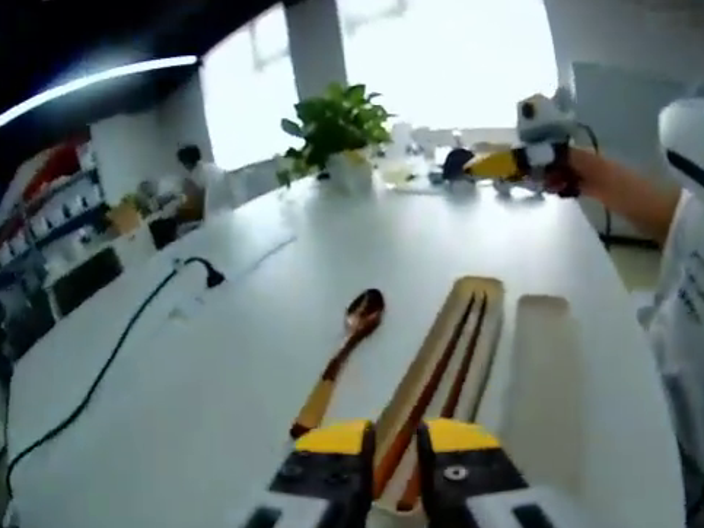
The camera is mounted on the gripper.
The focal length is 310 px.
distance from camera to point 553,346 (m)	0.210
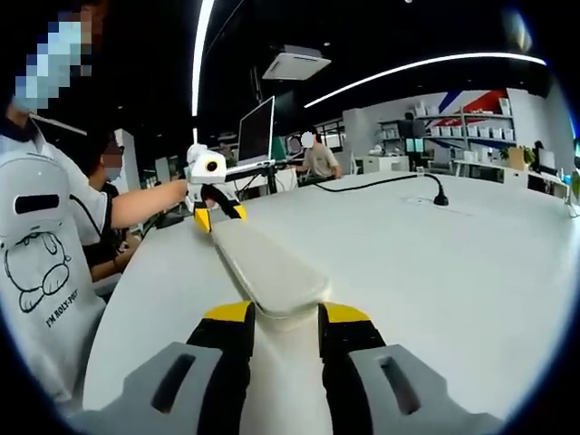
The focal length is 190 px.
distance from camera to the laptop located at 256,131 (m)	0.703
